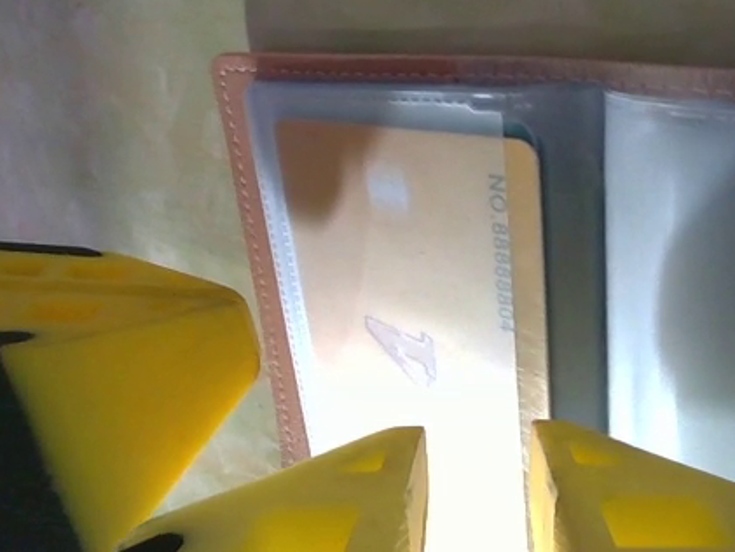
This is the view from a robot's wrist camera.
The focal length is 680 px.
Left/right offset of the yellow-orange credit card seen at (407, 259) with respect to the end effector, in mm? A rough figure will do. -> left: 11
